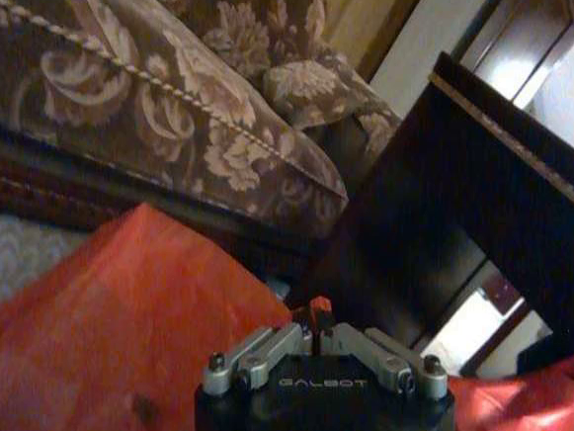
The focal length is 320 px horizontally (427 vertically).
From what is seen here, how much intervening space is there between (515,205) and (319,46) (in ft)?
4.44

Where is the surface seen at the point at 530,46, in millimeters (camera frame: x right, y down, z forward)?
(1545, -803, 1978)

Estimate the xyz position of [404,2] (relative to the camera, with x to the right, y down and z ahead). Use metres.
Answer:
(1.087, -1.475, 2.915)

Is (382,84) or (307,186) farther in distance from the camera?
(382,84)

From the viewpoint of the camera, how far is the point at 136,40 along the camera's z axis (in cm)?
65.2

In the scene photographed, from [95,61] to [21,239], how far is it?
420 millimetres

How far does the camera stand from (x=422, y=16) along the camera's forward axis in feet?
8.85

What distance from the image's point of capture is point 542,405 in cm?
41.1

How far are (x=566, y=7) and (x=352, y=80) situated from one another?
4.679ft

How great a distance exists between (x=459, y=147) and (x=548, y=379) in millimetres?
307

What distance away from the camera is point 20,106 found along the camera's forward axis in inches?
22.14

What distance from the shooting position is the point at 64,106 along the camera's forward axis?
0.60 meters

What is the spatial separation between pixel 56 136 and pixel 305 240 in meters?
0.78

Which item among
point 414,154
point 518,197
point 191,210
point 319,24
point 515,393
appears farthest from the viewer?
point 319,24

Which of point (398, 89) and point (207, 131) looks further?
point (398, 89)

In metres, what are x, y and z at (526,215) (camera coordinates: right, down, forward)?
(0.382, 0.001, 0.499)

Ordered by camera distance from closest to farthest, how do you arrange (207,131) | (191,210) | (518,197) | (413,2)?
(518,197) < (207,131) < (191,210) < (413,2)

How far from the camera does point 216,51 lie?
1.28 metres

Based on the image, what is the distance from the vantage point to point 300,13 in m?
1.53

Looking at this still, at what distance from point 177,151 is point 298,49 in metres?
1.02

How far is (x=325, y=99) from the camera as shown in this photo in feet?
4.29

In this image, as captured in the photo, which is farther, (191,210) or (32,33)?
(191,210)

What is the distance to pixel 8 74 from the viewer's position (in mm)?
538
